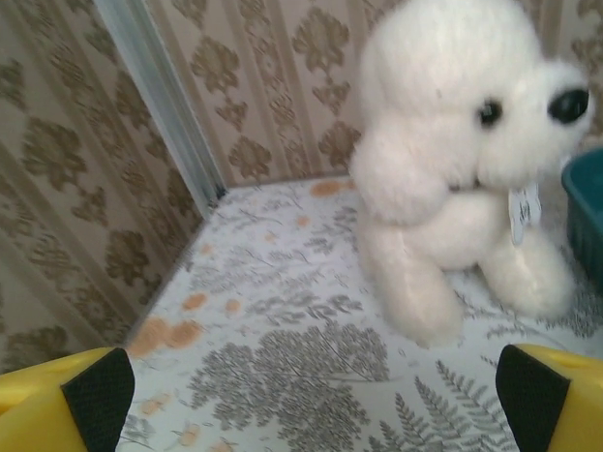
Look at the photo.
Tell me if the white teddy bear at (448,188) is beyond 90 mm from the camera. (yes/no)
yes
Where along the depth axis is the grey floral table cover at (284,370), counting from the camera? Answer in a sentence.
I'd estimate 288 mm.
Does the gap between the lens and the spot at pixel (467,437) exceed 100 mm? (yes/no)
yes
distance the white teddy bear at (448,188) and the spot at pixel (140,84)
Answer in a sentence.
It's about 418 mm.
Which is farther out, the spot at pixel (44,403) or the spot at pixel (594,267)? Tell me briefly.
Looks like the spot at pixel (594,267).
